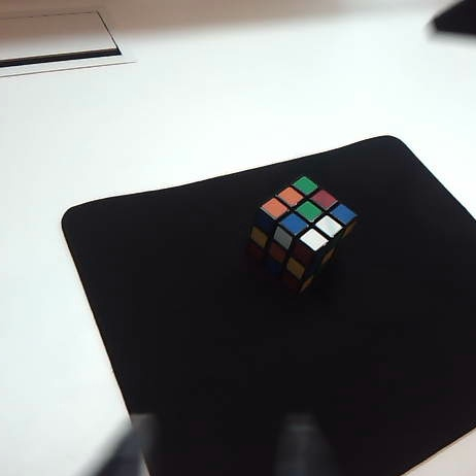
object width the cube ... 68 millimeters
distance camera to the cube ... 342 millimeters
